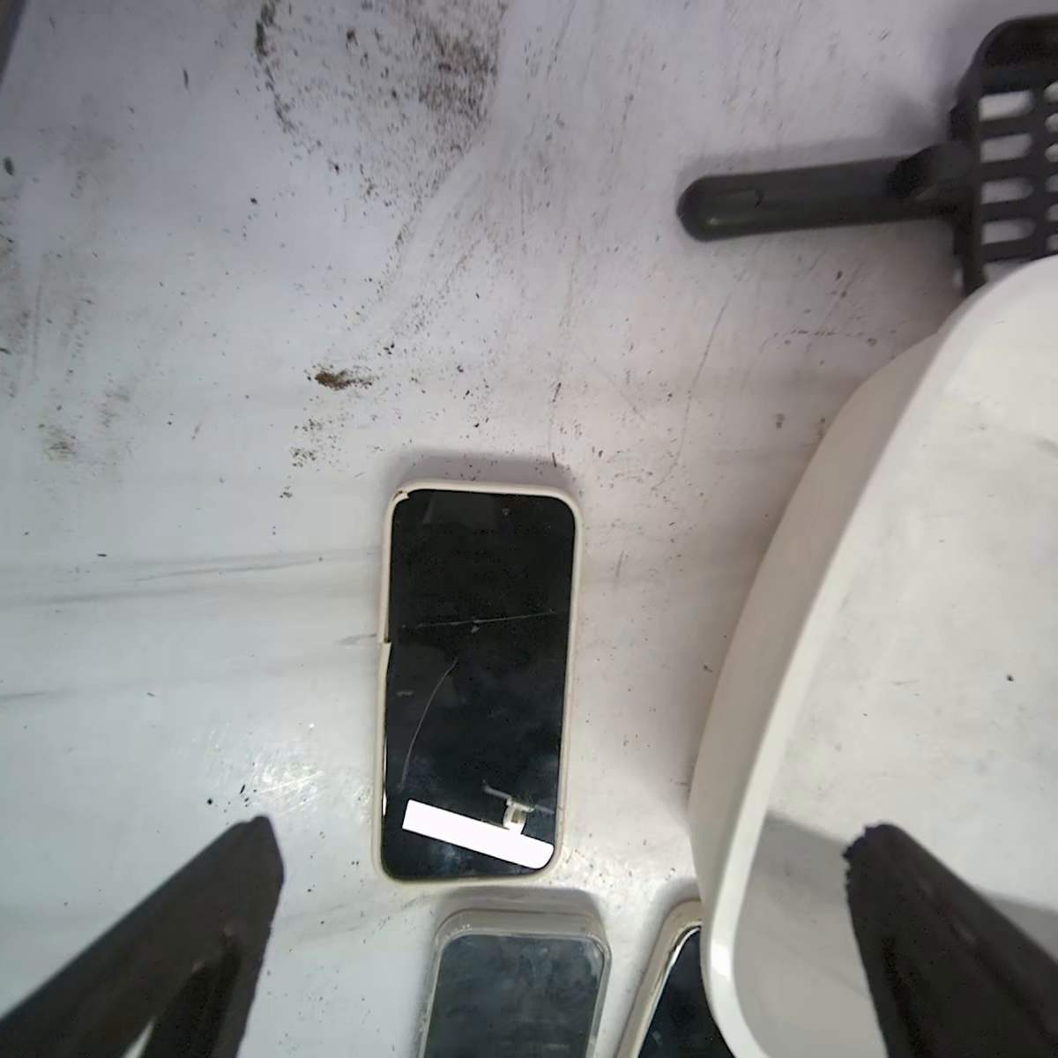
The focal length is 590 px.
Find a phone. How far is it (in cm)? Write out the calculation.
Position in the image: (482, 545)
Edge pixels: (465, 878), (485, 485)
Size in the image = √((485 - 465)² + (878 - 485)²) = 394 px
Actual size ≈ 15.2 cm
Depth = focal length × actual size / size in the image = 590 × 15.2 / 394 = 22.8 cm
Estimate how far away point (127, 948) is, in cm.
6.6
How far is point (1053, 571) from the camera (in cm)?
28.5
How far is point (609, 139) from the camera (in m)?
0.229
